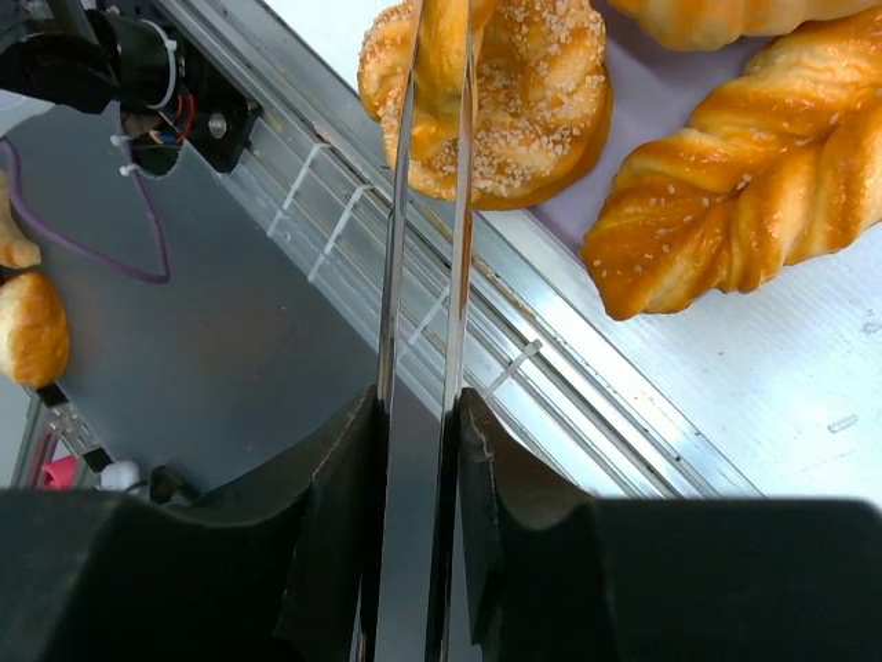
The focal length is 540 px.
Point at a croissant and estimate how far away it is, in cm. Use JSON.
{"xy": [769, 182], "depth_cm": 23.2}
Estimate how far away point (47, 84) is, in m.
0.355
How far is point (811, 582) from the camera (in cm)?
3.1
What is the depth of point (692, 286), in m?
0.259
